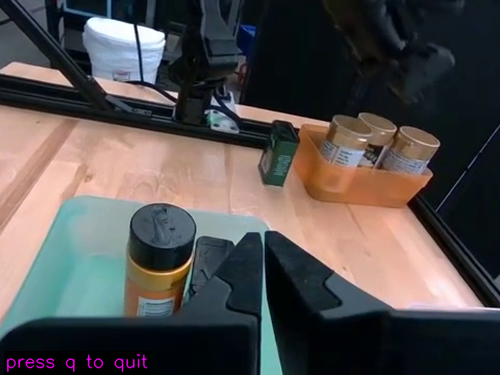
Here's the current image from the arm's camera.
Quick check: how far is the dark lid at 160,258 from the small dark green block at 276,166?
The estimated distance from the small dark green block at 276,166 to the dark lid at 160,258 is 297 mm.
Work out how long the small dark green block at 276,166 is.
The span of the small dark green block at 276,166 along its longest direction is 95 mm.
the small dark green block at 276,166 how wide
Edge to edge, the small dark green block at 276,166 spans 43 mm.
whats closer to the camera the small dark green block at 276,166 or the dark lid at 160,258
Comparing the small dark green block at 276,166 and the dark lid at 160,258, the smaller distance from the camera belongs to the dark lid.
